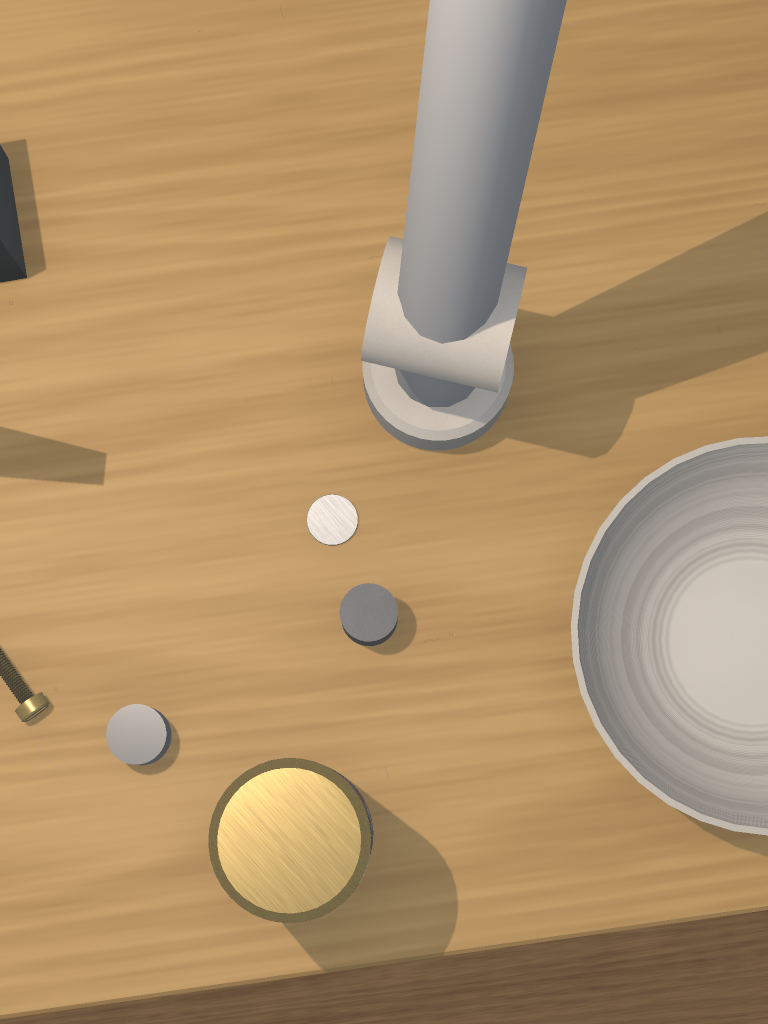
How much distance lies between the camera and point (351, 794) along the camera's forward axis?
0.81 metres

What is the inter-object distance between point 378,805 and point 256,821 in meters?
0.13

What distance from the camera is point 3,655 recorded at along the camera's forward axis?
36.49 inches

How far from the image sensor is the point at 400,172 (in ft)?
3.18

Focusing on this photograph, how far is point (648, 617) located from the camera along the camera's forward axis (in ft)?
3.06

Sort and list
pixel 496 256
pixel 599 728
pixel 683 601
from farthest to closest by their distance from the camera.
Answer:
pixel 683 601
pixel 599 728
pixel 496 256

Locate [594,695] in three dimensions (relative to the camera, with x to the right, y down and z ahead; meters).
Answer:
(0.094, 0.082, 0.888)

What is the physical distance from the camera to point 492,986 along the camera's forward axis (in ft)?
5.61

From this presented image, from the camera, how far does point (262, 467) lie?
948 mm

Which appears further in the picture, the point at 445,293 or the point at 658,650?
the point at 658,650

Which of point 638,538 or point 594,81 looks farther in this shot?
point 594,81

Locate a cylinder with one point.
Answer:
(369, 614)

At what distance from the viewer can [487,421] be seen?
0.92 meters

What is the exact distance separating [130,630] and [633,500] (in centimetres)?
24.3

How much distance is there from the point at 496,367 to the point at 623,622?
17.3cm

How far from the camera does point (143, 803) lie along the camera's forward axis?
0.93 meters

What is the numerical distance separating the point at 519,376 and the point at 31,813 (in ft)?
1.01

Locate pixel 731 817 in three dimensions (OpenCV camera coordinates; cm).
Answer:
(15.3, 13.5, 87.9)
